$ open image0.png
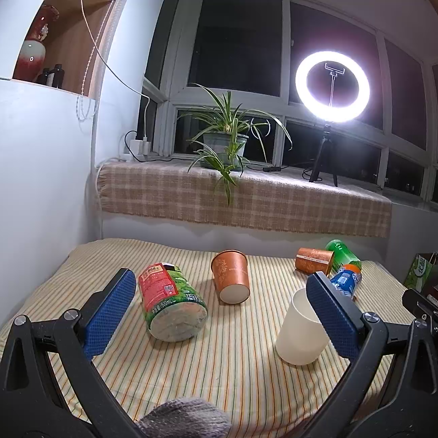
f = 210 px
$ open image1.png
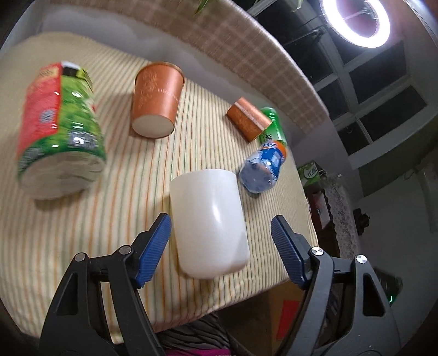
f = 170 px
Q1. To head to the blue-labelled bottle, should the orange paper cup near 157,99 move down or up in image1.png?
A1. down

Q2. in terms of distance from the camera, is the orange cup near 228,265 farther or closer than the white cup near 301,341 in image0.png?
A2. farther

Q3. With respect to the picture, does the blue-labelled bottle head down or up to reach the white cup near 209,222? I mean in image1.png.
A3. down

